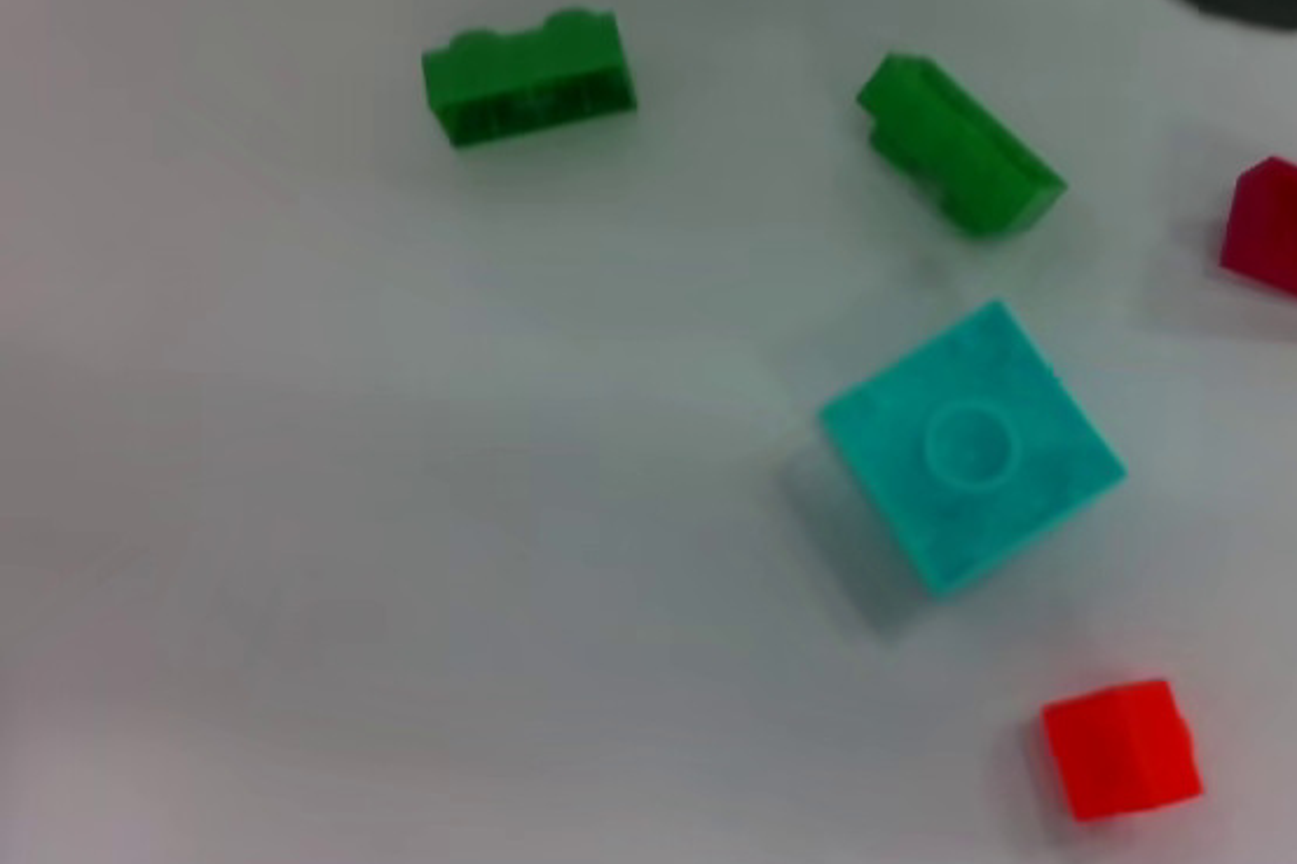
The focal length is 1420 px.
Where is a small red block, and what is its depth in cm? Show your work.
Position in the image: (1120, 741)
Edges: (1059, 767), (1190, 732)
Size in pixels = √((1190 − 1059)² + (767 − 732)²) = 136 px
Physical size ≈ 1.8 cm
Distance = focal length × physical size ÷ size in pixels = 1420 × 1.8 ÷ 136 = 18.8 cm
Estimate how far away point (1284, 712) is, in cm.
20.2
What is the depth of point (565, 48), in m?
0.227
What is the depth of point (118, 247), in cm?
23.6
